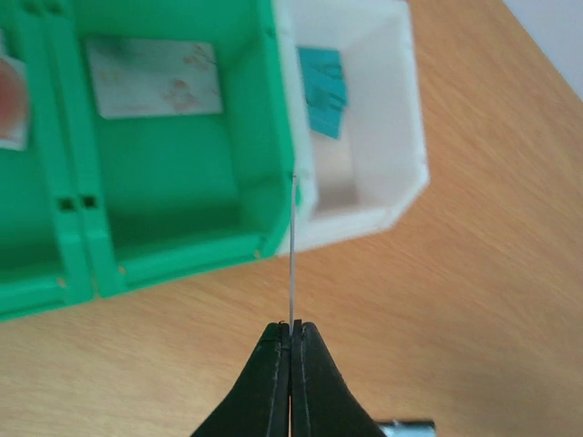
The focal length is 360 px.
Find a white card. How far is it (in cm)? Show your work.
Location: (144, 77)
Edges: (93, 78), (216, 72)
Apparent size = √((216 − 93)² + (78 − 72)²) = 123 px
Real size ≈ 8.6 cm
Depth = focal length × real size / apparent size = 360 × 8.6 / 123 = 25.2 cm
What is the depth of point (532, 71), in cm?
51.7
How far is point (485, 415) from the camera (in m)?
0.444
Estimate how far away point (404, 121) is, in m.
0.285
